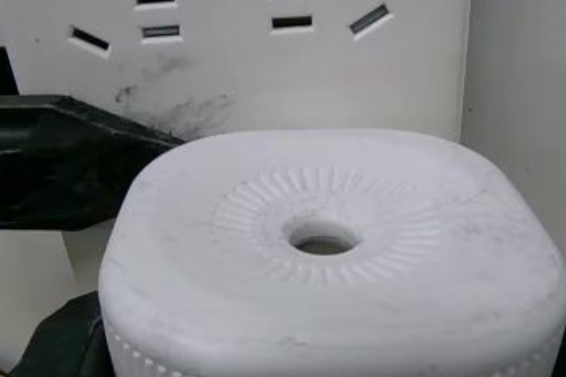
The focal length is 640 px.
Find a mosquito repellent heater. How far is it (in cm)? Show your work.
Location: (330, 314)
Endpoints: (115, 374), (550, 374)
Size in the image = 550 − 115 = 435 px
Physical size ≈ 4.9 cm
Distance = focal length × physical size ÷ size in the image = 640 × 4.9 ÷ 435 = 7.2 cm
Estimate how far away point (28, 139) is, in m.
0.110
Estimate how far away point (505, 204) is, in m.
0.083
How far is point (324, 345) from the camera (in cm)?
6.3
